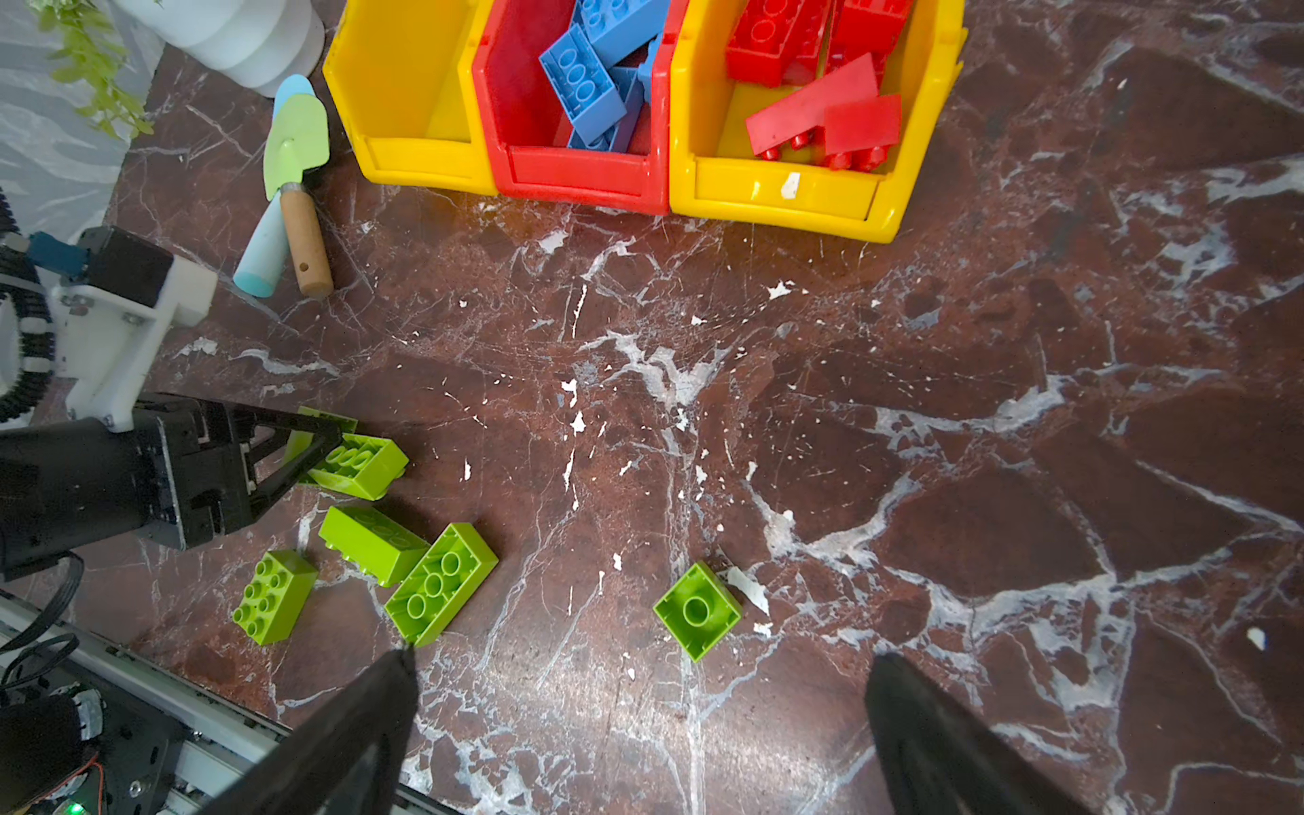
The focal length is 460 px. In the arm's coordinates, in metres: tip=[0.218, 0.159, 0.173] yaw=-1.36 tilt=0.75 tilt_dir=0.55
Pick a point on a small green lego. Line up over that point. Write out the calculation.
Small green lego: pixel (699, 609)
Going straight down, the gripper lands at: (716, 586)
Offset right in the picture ≈ -0.010 m
Offset up in the picture ≈ -0.011 m
Picture right, in the arm's axes = (cos(yaw), sin(yaw)) = (cos(-1.36), sin(-1.36)) = (0.209, -0.978)
Picture up, in the arm's axes = (-sin(yaw), cos(yaw)) = (0.978, 0.209)
Move = offset right × picture right + offset up × picture up = -0.010 × (0.209, -0.978) + (-0.011) × (0.978, 0.209) = (-0.013, 0.007) m
New position = tip + move = (0.218, 0.159) + (-0.013, 0.007) = (0.205, 0.166) m
Length of the move = √((-0.013)² + 0.007²) = 0.015 m
Lined up before moving (within 0.02 m)? 0.015 < 0.02, so yes
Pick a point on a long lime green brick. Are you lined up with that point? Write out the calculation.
Long lime green brick: pixel (459, 562)
Going straight down, the gripper lands at: (716, 586)
Offset right in the picture ≈ -0.150 m
Offset up in the picture ≈ 0.010 m
Picture right, in the arm's axes = (cos(yaw), sin(yaw)) = (cos(-1.36), sin(-1.36)) = (0.209, -0.978)
Picture up, in the arm's axes = (-sin(yaw), cos(yaw)) = (0.978, 0.209)
Move = offset right × picture right + offset up × picture up = -0.150 × (0.209, -0.978) + 0.010 × (0.978, 0.209) = (-0.022, 0.149) m
New position = tip + move = (0.218, 0.159) + (-0.022, 0.149) = (0.196, 0.308) m
Length of the move = √((-0.022)² + 0.149²) = 0.151 m
Lined up (within 0.02 m)? 0.151 ≥ 0.02, so no
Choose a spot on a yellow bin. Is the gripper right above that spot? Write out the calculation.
Yellow bin: pixel (727, 185)
Going straight down, the gripper lands at: (716, 586)
Offset right in the picture ≈ 0.018 m
Offset up in the picture ≈ 0.195 m
Picture right, in the arm's axes = (cos(yaw), sin(yaw)) = (cos(-1.36), sin(-1.36)) = (0.209, -0.978)
Picture up, in the arm's axes = (-sin(yaw), cos(yaw)) = (0.978, 0.209)
Move = offset right × picture right + offset up × picture up = 0.018 × (0.209, -0.978) + 0.195 × (0.978, 0.209) = (0.194, 0.023) m
New position = tip + move = (0.218, 0.159) + (0.194, 0.023) = (0.412, 0.182) m
Length of the move = √(0.194² + 0.023²) = 0.195 m
Lined up (within 0.02 m)? 0.195 ≥ 0.02, so no
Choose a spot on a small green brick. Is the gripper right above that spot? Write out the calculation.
Small green brick: pixel (360, 533)
Going straight down, the gripper lands at: (716, 586)
Offset right in the picture ≈ -0.214 m
Offset up in the picture ≈ 0.025 m
Picture right, in the arm's axes = (cos(yaw), sin(yaw)) = (cos(-1.36), sin(-1.36)) = (0.209, -0.978)
Picture up, in the arm's axes = (-sin(yaw), cos(yaw)) = (0.978, 0.209)
Move = offset right × picture right + offset up × picture up = -0.214 × (0.209, -0.978) + 0.025 × (0.978, 0.209) = (-0.020, 0.215) m
New position = tip + move = (0.218, 0.159) + (-0.020, 0.215) = (0.198, 0.374) m
Length of the move = √((-0.020)² + 0.215²) = 0.216 m
Lined up (within 0.02 m)? 0.216 ≥ 0.02, so no
